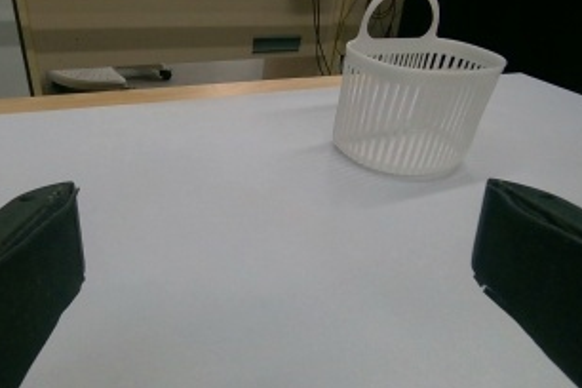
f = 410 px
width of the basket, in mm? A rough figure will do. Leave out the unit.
118
